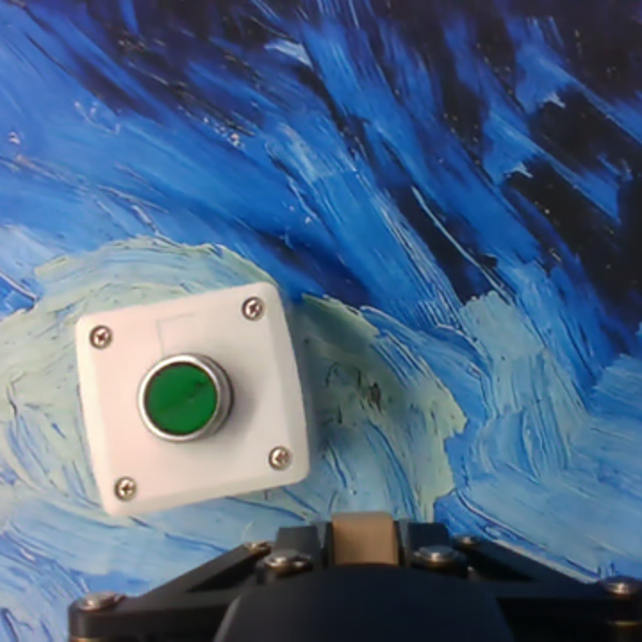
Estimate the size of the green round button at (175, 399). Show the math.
Actual size ≈ 2.3 cm
Endpoints: (143, 399), (218, 399)
Size in the image = 218 − 143 = 75 px
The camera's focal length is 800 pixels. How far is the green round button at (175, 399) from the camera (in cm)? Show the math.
Depth = focal length × actual size / size in the image = 800 × 2.3 / 75 = 24.5 cm
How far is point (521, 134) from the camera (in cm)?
34.0
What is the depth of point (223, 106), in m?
0.343
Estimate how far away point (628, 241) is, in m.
0.336
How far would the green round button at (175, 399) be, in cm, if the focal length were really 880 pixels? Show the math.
Depth = focal length × actual size / size in the image = 880 × 2.3 / 75 = 27.0 cm
